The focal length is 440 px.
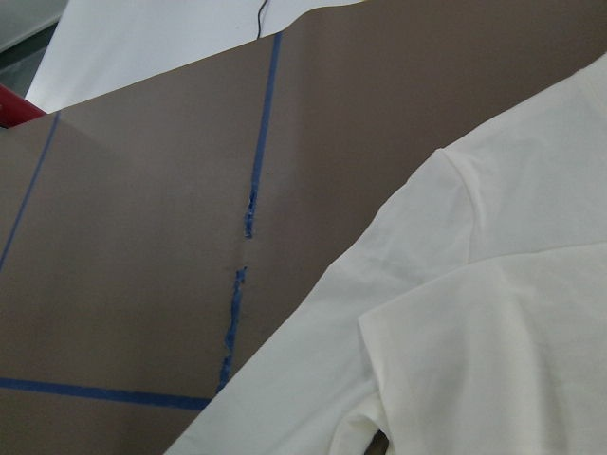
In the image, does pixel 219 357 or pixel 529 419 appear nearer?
pixel 529 419

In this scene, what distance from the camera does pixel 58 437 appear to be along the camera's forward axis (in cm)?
39.5

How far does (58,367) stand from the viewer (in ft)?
1.40

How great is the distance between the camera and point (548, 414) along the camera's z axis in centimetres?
24.6

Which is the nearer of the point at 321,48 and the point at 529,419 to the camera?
the point at 529,419

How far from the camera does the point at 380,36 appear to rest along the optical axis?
0.40m

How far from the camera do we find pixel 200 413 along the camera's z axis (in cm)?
34.0

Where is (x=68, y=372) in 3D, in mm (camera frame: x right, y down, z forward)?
(-225, 140, 418)

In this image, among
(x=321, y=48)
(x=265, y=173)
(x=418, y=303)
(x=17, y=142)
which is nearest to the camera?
(x=418, y=303)

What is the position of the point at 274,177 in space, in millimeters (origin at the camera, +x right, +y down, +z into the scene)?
(-27, -44, 396)

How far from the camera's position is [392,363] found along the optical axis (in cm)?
29.3

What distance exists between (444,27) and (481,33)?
3.3 centimetres

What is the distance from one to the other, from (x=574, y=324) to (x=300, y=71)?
0.32m

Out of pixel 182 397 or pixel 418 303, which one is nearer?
pixel 418 303

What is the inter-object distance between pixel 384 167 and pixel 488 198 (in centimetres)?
8.3

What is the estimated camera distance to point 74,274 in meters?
0.47

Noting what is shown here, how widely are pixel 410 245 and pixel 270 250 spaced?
11.7cm

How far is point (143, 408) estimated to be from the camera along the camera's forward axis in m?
0.37

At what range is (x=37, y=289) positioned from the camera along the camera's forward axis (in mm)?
483

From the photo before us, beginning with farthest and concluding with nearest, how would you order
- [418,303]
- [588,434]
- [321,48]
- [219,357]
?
[321,48], [219,357], [418,303], [588,434]

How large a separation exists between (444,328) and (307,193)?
0.16 m

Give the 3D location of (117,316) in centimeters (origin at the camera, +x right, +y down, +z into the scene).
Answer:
(-17.9, 8.6, 41.8)

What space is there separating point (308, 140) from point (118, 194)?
23.0cm
